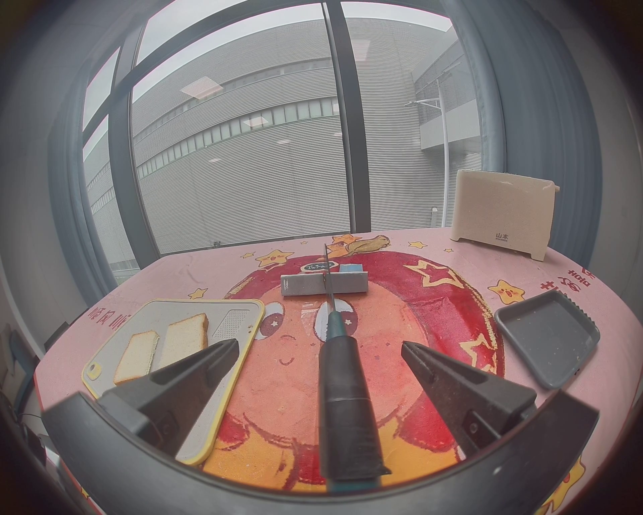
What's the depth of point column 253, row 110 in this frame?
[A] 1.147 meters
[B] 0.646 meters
[B] 0.646 meters
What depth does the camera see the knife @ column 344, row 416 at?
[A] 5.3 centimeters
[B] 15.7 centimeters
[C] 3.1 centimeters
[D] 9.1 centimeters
[A] 5.3 centimeters
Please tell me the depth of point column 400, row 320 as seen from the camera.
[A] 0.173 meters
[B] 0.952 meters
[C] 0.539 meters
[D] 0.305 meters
[A] 0.173 meters
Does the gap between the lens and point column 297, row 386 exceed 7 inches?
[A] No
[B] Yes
[A] No
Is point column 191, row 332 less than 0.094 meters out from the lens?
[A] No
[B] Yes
[A] No
